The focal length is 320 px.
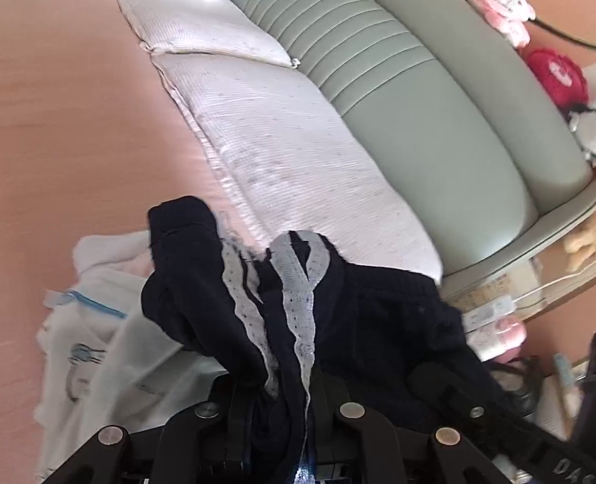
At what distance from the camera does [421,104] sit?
65.9cm

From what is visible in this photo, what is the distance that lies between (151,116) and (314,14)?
23.33 inches

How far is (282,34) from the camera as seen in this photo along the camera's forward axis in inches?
29.38

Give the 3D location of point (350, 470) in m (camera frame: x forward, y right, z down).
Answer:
(0.064, 0.015, 0.058)

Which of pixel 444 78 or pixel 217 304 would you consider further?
pixel 444 78

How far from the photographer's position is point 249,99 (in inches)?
20.97

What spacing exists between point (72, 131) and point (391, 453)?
0.428m

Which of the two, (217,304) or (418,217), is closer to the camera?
(217,304)

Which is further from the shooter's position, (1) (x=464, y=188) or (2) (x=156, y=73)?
(1) (x=464, y=188)

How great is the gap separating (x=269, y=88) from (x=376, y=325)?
0.589 meters

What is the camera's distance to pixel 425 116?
66.0 cm

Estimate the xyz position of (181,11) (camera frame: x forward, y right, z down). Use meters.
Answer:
(0.560, -0.264, -0.561)

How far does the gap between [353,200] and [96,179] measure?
0.418 m

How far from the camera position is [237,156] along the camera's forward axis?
18.14 inches

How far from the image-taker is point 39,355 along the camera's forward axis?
179 millimetres

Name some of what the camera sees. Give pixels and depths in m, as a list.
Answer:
- grey-green headboard (424, 69): 0.650 m
- white printed garment (97, 351): 0.124 m

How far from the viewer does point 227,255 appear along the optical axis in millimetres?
99

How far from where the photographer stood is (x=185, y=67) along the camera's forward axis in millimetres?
480
